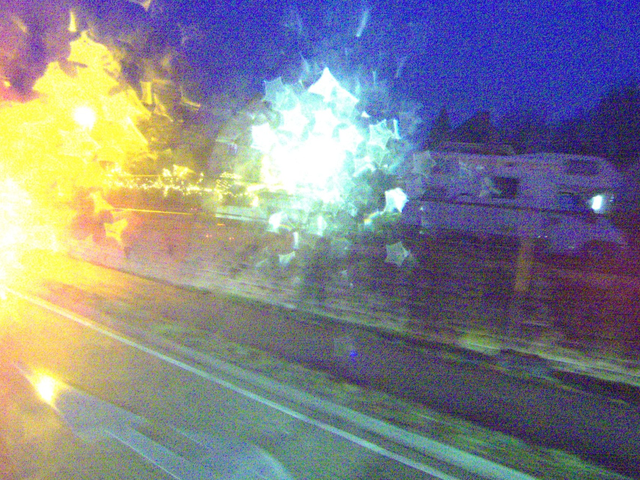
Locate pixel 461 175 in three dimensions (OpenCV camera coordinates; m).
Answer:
(3.91, -1.71, 10.76)

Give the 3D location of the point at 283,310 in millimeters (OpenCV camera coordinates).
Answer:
(-838, 1550, 9020)

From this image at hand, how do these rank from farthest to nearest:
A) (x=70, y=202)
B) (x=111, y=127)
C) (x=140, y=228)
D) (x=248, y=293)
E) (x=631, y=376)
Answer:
(x=111, y=127) → (x=70, y=202) → (x=140, y=228) → (x=248, y=293) → (x=631, y=376)

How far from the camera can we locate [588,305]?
769cm

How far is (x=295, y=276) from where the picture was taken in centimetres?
938

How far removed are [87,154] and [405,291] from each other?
12943 millimetres

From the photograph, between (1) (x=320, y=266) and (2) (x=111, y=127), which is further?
(2) (x=111, y=127)

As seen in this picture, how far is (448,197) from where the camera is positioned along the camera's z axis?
424 inches

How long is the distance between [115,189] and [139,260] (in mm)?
2984

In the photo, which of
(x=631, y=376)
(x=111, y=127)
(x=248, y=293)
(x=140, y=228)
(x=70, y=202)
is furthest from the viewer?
(x=111, y=127)

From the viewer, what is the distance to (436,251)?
8550 mm

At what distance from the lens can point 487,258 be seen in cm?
826

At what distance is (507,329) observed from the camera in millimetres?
7975

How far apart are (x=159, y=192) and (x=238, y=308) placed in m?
4.49

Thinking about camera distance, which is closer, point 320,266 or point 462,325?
point 462,325

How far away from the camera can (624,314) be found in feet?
24.5

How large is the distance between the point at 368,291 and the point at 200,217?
4.58 m

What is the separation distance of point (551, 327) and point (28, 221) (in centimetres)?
1821

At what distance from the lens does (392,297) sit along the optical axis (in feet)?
28.5

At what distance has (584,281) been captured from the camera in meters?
7.74

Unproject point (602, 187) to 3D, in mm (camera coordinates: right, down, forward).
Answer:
(7166, -1272, 9756)

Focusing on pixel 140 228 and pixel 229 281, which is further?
pixel 140 228

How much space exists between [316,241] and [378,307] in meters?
2.07
